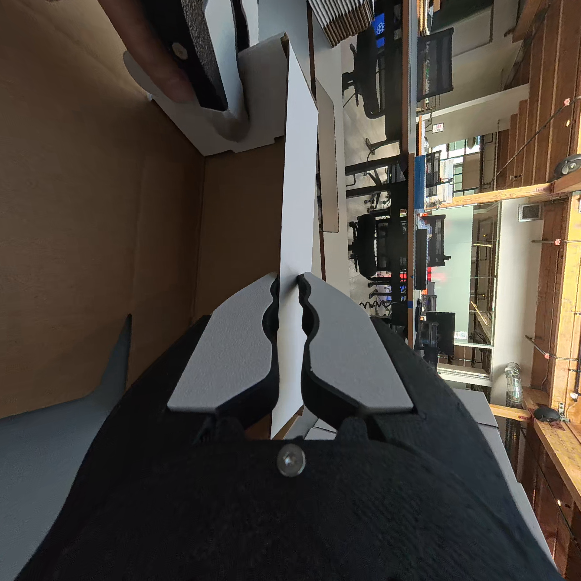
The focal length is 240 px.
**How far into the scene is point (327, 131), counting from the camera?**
Depth: 462 millimetres.

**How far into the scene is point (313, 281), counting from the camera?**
Depth: 117 millimetres.

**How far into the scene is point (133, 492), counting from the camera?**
Depth: 45 millimetres.

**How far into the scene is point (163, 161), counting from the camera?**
Depth: 178 millimetres.

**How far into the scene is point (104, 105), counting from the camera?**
Depth: 146 millimetres.

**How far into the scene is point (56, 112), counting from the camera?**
Depth: 127 millimetres.

